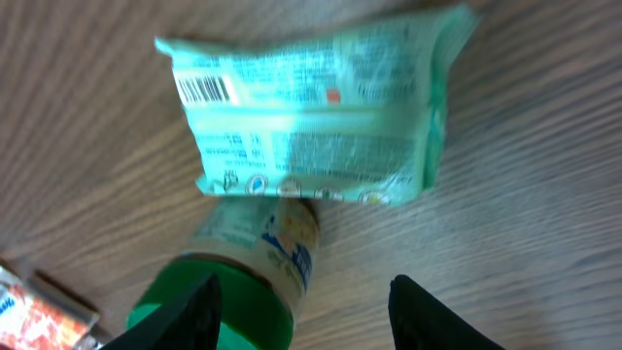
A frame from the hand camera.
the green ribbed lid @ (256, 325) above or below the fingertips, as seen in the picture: below
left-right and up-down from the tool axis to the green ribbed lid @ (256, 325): 0.019 meters to the left / 0.027 meters down
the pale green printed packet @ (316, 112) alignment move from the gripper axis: 0.003 meters to the right / 0.041 meters up
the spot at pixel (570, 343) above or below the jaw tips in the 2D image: below
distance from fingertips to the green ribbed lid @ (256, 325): 0.034 meters
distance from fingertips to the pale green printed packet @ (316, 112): 0.066 meters
